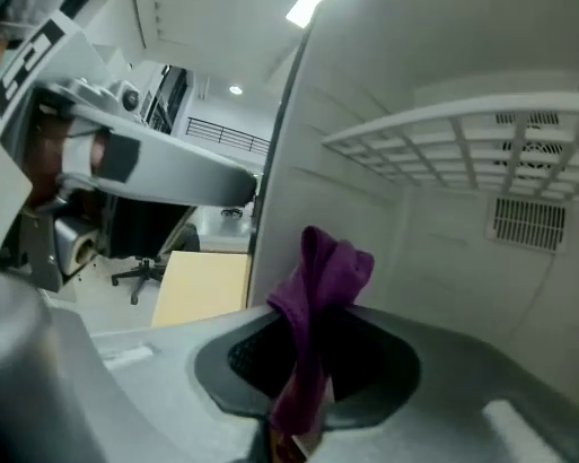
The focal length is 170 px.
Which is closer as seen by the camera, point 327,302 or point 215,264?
point 327,302

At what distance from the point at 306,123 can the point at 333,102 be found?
0.04m

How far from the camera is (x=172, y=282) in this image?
0.32 m

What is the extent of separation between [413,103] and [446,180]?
158 mm

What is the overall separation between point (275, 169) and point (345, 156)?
0.257 feet

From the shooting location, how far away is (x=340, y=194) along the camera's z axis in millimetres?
166

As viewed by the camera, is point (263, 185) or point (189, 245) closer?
point (263, 185)

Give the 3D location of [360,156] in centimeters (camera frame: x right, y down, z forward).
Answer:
(7.2, -7.7, 15.5)

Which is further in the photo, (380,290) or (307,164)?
(380,290)

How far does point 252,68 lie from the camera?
185.1 centimetres

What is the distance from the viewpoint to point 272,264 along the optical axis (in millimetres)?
151

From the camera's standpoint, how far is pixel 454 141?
74 mm

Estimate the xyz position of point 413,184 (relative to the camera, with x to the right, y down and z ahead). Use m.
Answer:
(0.174, -0.064, 0.197)

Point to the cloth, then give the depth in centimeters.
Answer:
[317, 287], 9.7 centimeters

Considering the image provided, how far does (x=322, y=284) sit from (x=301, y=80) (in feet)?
0.55

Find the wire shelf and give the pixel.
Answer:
[491, 139]

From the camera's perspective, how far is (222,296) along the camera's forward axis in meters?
0.32

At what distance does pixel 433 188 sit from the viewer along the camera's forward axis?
0.584 feet

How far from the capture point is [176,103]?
3.76 m
